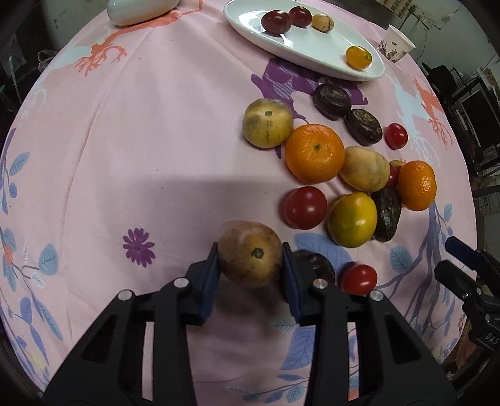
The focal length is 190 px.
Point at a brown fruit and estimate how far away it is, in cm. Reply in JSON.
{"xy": [250, 251], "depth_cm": 9.9}
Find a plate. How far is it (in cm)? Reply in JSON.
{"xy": [313, 50], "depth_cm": 20.2}
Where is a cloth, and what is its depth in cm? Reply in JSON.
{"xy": [129, 164], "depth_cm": 12.9}
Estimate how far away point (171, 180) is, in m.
0.13
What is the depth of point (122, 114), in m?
0.14
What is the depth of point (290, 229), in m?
0.14
